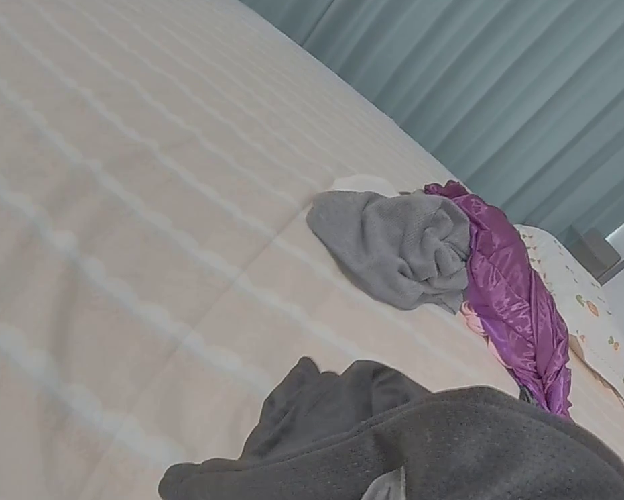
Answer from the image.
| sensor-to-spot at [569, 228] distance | 1.388 m |
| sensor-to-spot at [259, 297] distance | 0.299 m |
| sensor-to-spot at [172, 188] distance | 0.341 m |
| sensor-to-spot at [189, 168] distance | 0.375 m |
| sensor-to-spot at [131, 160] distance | 0.337 m |
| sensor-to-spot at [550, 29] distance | 1.105 m |
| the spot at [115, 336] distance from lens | 0.214 m |
